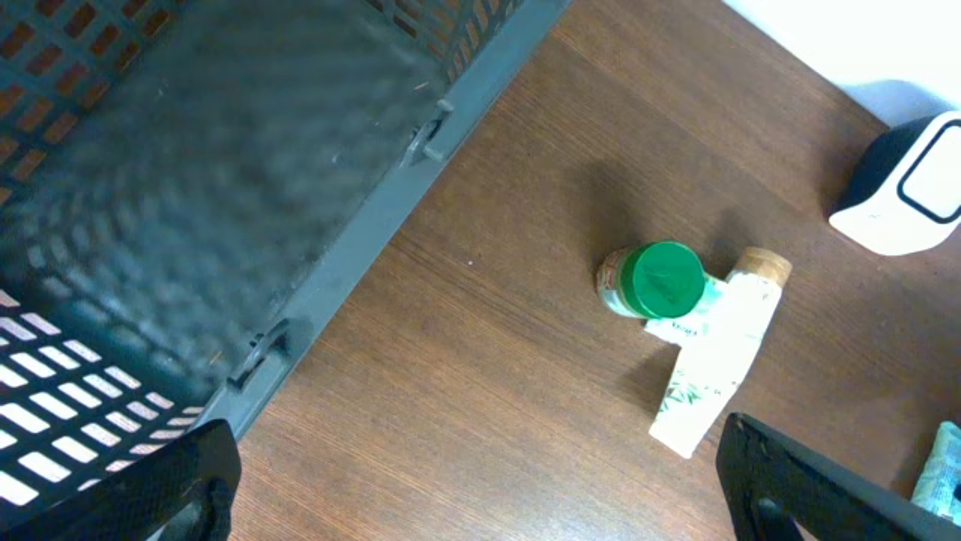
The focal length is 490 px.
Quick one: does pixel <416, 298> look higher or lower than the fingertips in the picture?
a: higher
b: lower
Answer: a
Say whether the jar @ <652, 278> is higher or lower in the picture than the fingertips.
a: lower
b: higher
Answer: b
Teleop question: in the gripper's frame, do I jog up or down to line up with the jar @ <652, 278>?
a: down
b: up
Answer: a
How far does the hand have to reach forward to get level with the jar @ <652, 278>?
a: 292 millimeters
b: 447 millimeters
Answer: a
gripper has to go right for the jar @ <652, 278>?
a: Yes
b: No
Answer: a
